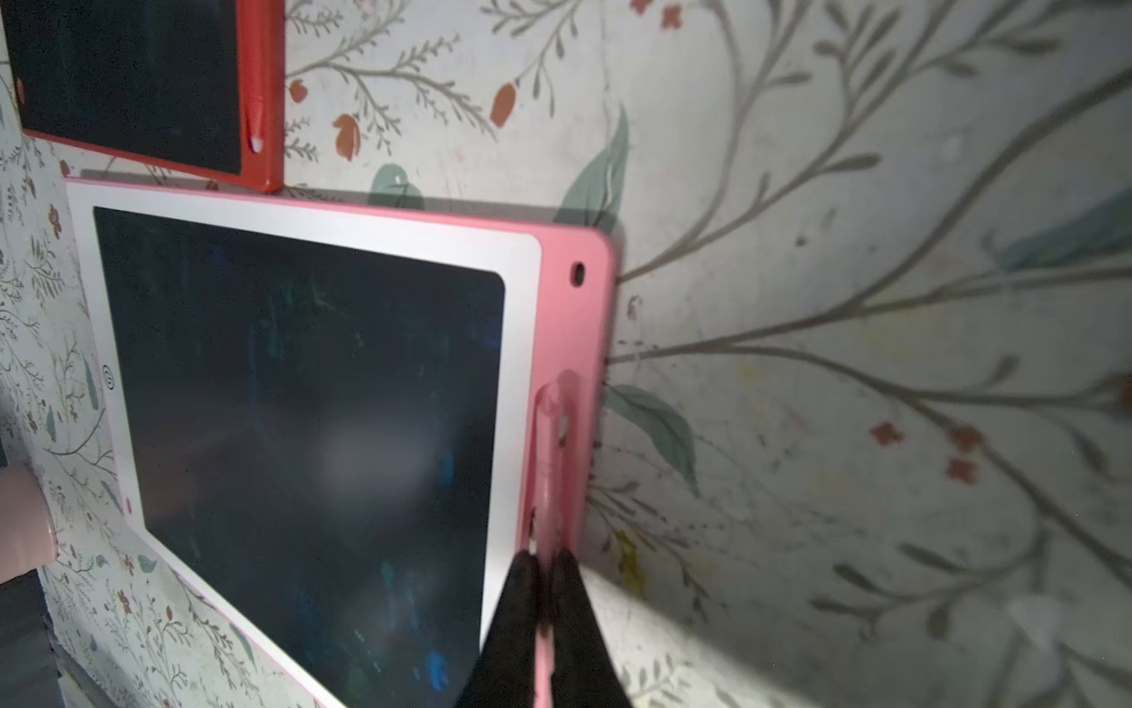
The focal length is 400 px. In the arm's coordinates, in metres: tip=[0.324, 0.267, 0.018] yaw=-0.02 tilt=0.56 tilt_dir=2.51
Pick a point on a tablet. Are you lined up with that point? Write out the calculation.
Tablet: at (332, 352)
Going straight down, the gripper lands at: (562, 557)
Gap right in the image: about -0.077 m
Gap up in the image: about 0.043 m
Image right, in the arm's axes = (cos(yaw), sin(yaw)) = (cos(-0.02), sin(-0.02)) = (1.000, -0.020)
Image up, in the arm's axes = (-sin(yaw), cos(yaw)) = (0.020, 1.000)
Move = gap right * image right + gap up * image up = -0.077 * (1.000, -0.020) + 0.043 * (0.020, 1.000) = (-0.076, 0.045) m
Target = tip + move = (0.324, 0.267) + (-0.076, 0.045) = (0.248, 0.312) m
Distance to move = sqrt((-0.076)^2 + 0.045^2) = 0.088 m
Lined up (within 0.02 m)? 0.088 >= 0.02, so no
